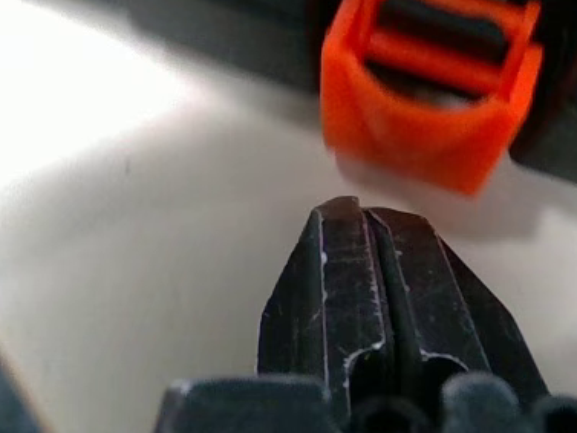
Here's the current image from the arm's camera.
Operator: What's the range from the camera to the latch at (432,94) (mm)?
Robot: It's roughly 89 mm from the lens.
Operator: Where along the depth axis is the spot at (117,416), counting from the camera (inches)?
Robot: Roughly 4.0 in.
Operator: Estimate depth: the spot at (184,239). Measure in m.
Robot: Approximately 0.113 m.
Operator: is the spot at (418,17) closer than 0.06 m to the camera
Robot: No.
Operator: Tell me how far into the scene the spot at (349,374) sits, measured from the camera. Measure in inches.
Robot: Somewhere near 2.3 in.
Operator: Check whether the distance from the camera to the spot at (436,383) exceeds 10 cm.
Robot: No.
